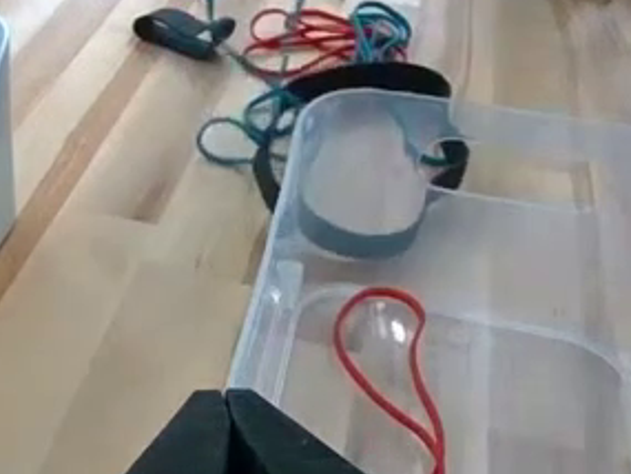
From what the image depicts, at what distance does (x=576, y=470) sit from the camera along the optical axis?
239mm

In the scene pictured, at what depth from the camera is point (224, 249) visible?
0.958 ft

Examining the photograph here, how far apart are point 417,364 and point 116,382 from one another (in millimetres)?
106

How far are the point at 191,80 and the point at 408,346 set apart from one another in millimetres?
196

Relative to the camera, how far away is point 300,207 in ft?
1.031

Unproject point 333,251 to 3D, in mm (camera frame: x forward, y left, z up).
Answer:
(299, -6, -6)

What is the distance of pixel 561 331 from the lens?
0.933 feet

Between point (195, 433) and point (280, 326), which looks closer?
point (195, 433)

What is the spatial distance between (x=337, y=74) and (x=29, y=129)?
158mm

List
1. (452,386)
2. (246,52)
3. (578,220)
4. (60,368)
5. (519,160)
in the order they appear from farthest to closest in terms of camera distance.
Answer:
1. (246,52)
2. (519,160)
3. (578,220)
4. (452,386)
5. (60,368)

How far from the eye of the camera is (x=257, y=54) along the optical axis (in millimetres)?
413

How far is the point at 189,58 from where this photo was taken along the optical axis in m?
0.401

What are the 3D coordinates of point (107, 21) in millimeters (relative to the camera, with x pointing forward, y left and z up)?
(424, 124, 129)

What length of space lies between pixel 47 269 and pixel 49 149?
81mm

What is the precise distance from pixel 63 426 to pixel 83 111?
18.5cm

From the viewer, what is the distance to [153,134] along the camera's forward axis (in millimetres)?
346

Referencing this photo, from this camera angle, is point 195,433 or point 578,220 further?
point 578,220

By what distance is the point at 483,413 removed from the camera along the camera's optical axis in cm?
25.0

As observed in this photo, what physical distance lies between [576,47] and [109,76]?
0.266 metres

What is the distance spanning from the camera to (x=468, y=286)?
0.295m

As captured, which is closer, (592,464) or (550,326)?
(592,464)

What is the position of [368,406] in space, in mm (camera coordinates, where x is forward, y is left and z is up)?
(245, -17, -57)

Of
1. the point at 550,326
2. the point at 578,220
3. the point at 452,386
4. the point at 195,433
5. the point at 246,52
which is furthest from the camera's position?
the point at 246,52
